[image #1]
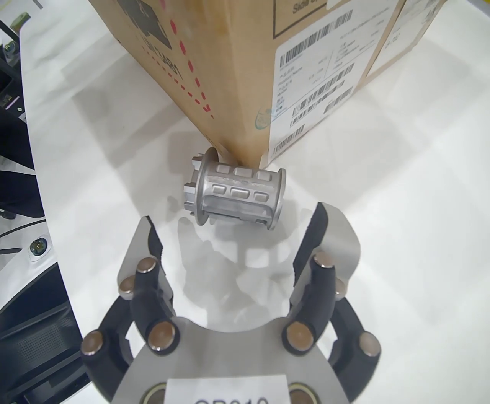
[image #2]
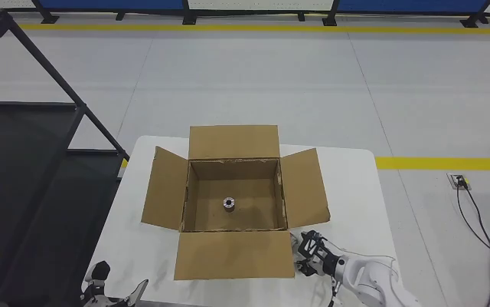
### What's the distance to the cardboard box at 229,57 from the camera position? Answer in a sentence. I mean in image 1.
Measured from the camera, the cardboard box at 229,57 is 61 millimetres away.

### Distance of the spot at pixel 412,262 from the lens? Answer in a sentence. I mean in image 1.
The distance between the camera and the spot at pixel 412,262 comes out to 136 millimetres.

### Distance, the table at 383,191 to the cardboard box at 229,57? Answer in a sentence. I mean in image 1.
The 3D distance between the table at 383,191 and the cardboard box at 229,57 comes to 159 millimetres.

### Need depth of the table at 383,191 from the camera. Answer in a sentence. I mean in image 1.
The depth of the table at 383,191 is 150 millimetres.

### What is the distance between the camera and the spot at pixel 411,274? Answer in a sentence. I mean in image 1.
The camera is separated from the spot at pixel 411,274 by 134 millimetres.

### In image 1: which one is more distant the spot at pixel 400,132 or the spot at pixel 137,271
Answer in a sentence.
In terms of distance to the camera, between the spot at pixel 400,132 and the spot at pixel 137,271 the larger belongs to the spot at pixel 400,132.

